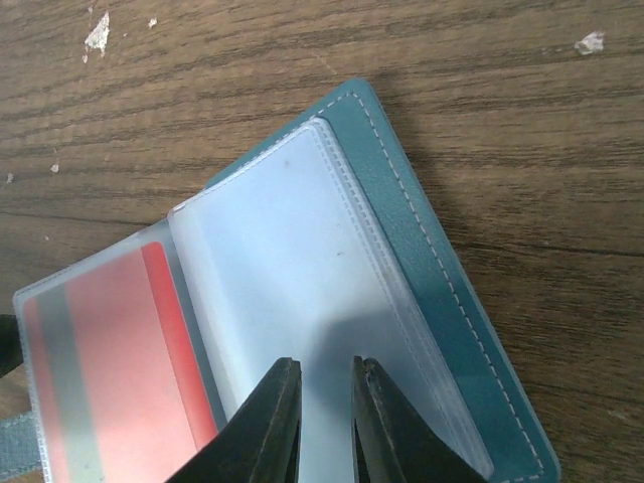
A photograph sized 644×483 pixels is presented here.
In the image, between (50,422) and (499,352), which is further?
(50,422)

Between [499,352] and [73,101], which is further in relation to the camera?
[73,101]

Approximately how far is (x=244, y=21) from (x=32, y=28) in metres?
0.125

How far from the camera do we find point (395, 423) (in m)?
0.063

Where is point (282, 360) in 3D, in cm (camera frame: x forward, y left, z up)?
(8.9, 0.9, -2.7)

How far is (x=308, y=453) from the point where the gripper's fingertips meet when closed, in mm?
21

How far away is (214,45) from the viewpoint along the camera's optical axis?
0.136 m

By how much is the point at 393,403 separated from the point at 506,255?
46 mm

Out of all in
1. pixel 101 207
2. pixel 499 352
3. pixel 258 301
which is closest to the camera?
pixel 499 352

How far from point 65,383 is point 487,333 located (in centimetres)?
12.2

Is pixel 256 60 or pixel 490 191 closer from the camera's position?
pixel 490 191

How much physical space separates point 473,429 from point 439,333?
0.021 meters

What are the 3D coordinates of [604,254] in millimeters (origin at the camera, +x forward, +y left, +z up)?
(85, -62, -3)

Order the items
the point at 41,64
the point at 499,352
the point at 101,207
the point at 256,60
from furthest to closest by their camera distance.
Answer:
the point at 41,64 > the point at 101,207 > the point at 256,60 > the point at 499,352

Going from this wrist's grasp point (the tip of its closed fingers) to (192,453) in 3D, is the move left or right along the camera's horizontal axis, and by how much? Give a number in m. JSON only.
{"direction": "left", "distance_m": 0.037}

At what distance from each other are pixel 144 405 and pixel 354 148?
0.304 ft

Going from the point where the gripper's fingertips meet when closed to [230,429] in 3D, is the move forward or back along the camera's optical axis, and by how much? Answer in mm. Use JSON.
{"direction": "back", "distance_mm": 34}

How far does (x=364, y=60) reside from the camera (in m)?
0.113

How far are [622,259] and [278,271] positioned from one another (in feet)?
0.259

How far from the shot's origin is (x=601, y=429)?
8.2cm

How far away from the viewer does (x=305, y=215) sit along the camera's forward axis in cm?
10.1

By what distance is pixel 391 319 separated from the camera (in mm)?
92

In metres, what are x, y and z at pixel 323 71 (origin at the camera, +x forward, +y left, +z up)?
(0.118, -0.001, 0.051)

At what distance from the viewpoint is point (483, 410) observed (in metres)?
0.084

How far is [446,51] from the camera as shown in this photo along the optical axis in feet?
0.339

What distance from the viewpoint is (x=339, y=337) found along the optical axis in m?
0.097

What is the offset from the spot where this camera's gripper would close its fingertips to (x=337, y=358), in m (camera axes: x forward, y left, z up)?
(0.002, -0.003, 0.005)
